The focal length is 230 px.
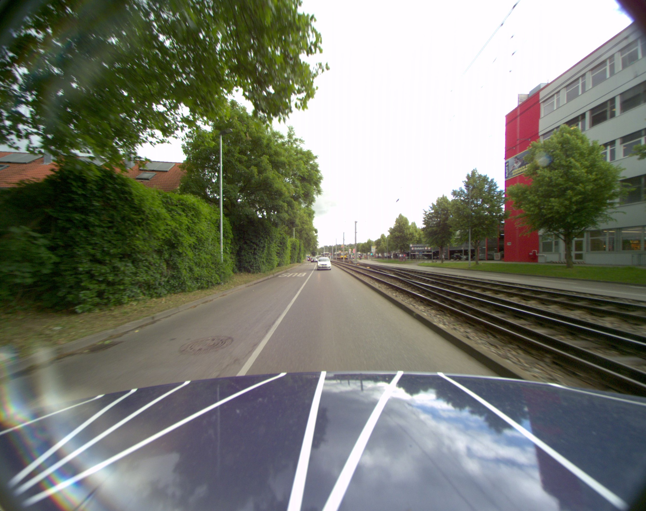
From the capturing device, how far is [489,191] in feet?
98.9

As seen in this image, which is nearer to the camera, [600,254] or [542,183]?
[542,183]

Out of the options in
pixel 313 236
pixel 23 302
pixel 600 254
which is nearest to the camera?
pixel 23 302

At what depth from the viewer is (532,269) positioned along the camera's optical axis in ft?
74.3

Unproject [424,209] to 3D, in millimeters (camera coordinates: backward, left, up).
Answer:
(-39722, -17496, 8387)

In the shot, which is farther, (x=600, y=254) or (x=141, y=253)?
(x=600, y=254)

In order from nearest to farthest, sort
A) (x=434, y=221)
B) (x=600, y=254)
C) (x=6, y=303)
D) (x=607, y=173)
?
1. (x=6, y=303)
2. (x=607, y=173)
3. (x=600, y=254)
4. (x=434, y=221)

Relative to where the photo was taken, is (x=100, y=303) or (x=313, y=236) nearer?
(x=100, y=303)

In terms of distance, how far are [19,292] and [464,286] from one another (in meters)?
15.5

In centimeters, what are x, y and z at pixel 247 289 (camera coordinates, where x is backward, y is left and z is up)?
(-1219, 411, -171)

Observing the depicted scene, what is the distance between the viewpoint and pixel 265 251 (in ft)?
64.9

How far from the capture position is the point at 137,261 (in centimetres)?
685

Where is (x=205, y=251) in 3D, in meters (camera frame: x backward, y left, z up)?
(-10.31, 5.40, 0.31)

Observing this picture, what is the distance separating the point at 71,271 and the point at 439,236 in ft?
139

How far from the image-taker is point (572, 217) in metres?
18.0

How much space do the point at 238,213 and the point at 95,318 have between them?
35.8 ft

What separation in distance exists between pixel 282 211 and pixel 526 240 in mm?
34360

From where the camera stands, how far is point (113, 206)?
239 inches

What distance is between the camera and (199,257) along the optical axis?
9.67 meters

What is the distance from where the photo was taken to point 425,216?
131 feet

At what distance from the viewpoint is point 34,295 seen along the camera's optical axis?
6.10 m

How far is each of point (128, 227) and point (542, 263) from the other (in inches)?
1462

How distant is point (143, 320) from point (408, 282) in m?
11.5
